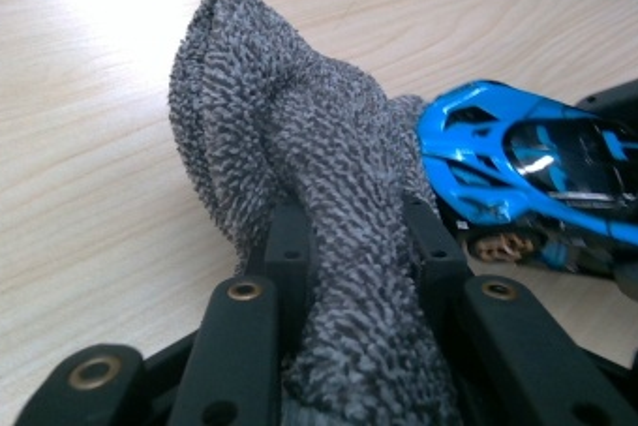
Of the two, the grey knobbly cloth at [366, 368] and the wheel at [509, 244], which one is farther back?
Farther: the wheel

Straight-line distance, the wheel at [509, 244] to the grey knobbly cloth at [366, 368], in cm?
About 8.6 centimeters, straight-line.

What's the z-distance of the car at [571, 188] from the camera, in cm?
Somewhere near 13.1 centimeters.

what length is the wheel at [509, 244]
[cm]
2.1 centimeters or so.

